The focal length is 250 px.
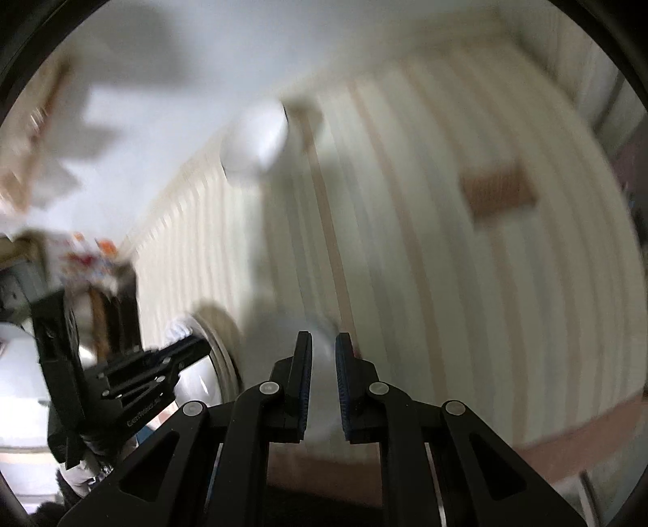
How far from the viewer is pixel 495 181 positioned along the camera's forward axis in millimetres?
190

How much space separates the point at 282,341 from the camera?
0.302 metres

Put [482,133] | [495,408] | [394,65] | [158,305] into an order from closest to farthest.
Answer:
[495,408] → [482,133] → [394,65] → [158,305]

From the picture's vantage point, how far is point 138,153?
0.297m

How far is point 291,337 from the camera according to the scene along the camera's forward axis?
295mm

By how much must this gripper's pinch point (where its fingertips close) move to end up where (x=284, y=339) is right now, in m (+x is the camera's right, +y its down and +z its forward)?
(-0.048, 0.045, 0.171)

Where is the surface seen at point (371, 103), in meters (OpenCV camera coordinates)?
(0.062, -0.216, 0.260)

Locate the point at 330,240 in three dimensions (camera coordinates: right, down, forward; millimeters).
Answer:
(9, -37, 278)

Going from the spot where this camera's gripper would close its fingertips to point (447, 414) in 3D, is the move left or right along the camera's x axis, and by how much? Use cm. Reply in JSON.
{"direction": "right", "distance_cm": 3.6}

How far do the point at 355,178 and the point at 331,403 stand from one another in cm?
25.7

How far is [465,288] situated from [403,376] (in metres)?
0.104

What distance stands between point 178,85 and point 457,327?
42.4 centimetres

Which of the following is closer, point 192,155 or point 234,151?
point 234,151

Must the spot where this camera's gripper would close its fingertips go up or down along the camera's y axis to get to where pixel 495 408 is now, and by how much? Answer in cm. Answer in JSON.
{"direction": "down", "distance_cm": 9.2}

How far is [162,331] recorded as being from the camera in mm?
487

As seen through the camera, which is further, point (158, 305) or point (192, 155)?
point (158, 305)

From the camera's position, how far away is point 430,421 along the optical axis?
6.2 cm

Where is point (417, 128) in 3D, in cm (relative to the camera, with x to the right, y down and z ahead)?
(10.6, -16.2, 23.1)

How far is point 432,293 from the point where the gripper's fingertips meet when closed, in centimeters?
13.7

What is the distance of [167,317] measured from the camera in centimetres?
47.3

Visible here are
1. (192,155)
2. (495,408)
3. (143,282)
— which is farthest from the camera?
(143,282)

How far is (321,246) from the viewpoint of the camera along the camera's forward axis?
0.283 meters

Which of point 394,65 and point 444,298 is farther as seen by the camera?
point 394,65

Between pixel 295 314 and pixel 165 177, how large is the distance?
1.197 ft

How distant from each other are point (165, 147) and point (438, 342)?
1.526 ft

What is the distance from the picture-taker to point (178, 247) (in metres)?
0.458

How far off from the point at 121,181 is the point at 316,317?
44.0cm
